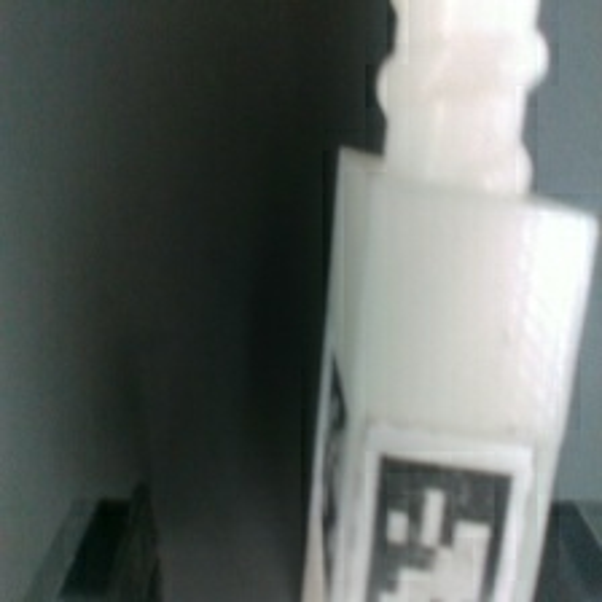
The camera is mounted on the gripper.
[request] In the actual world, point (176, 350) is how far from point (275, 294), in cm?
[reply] 2.1 cm
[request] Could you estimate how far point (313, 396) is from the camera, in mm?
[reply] 90 mm
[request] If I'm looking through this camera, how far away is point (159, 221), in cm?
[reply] 8.3 cm
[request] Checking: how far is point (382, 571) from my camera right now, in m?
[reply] 0.061 m
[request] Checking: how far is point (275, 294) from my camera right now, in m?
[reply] 0.086 m
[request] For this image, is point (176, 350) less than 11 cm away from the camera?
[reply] yes
